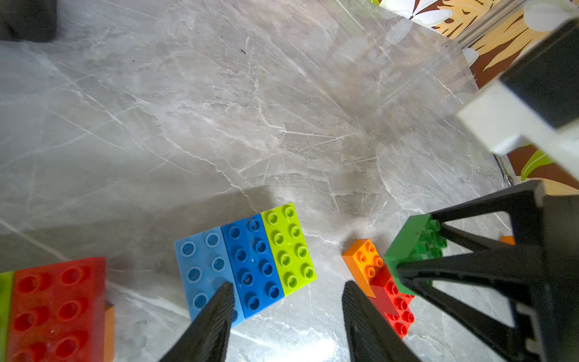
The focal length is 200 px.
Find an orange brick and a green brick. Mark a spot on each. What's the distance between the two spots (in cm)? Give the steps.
Orange brick: pixel (362, 259), depth ≈ 22.1 cm
Green brick: pixel (290, 252), depth ≈ 16.7 cm
Gap across the image ≈ 8.3 cm
Depth gap = 22.1 - 16.7 = 5.4 cm
Distance = √(gap across the image² + depth gap²) = √(8.3² + 5.4²) = 9.9 cm
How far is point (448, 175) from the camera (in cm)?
37.0
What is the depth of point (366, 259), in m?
0.22
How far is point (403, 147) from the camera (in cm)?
33.7
